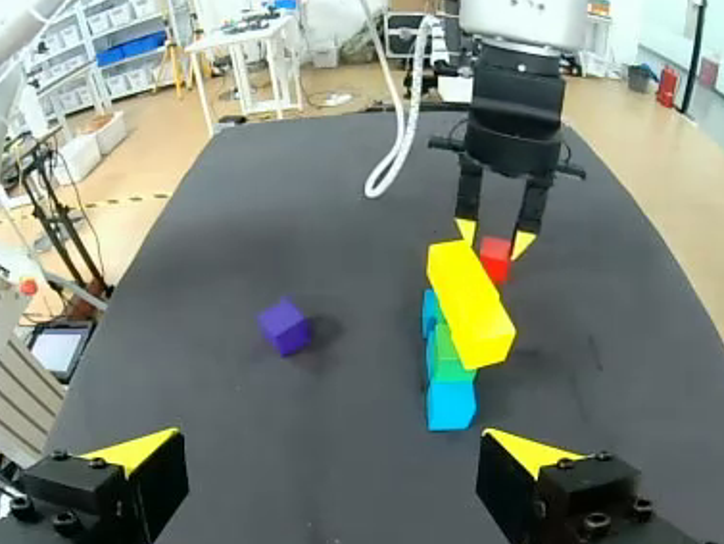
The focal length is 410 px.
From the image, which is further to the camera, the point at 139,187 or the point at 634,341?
the point at 139,187

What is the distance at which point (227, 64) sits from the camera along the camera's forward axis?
11.420 feet

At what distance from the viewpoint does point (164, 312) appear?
15.06 inches

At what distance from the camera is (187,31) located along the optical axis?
3.44m

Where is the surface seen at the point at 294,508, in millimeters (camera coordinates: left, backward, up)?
(45, -242, -161)

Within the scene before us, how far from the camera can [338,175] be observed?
551 millimetres

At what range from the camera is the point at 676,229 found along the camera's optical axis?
5.388ft

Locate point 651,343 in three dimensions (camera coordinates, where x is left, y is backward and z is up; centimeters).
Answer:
(-28.5, -31.9, -6.5)

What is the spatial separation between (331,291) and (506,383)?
0.18 m

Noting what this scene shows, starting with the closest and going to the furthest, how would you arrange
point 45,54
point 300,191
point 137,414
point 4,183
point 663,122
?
1. point 137,414
2. point 300,191
3. point 4,183
4. point 663,122
5. point 45,54

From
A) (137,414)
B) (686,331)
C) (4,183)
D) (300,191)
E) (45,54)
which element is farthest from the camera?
(45,54)

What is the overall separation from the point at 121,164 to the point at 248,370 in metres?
2.78

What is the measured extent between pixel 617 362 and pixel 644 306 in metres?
0.09

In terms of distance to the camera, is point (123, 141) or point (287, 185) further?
point (123, 141)

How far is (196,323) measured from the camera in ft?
1.21

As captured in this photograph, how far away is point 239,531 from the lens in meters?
0.23

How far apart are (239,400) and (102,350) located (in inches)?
6.70

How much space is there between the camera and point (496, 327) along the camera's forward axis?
0.781 feet

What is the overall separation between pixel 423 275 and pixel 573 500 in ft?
1.14

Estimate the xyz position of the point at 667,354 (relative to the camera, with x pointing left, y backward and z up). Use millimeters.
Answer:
(-298, -307, -75)

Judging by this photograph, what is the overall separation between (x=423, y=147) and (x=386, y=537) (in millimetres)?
534

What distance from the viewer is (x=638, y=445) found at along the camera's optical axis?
249 mm

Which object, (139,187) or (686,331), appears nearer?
(686,331)
